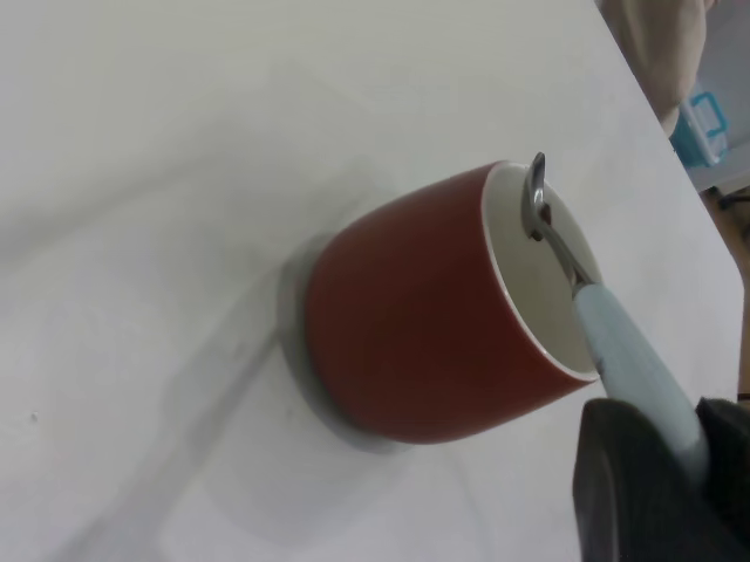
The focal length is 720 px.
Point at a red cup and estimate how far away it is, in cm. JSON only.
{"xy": [443, 330], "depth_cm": 22.6}
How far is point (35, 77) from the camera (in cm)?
22.4
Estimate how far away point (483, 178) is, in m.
0.23
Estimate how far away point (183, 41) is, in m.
0.28
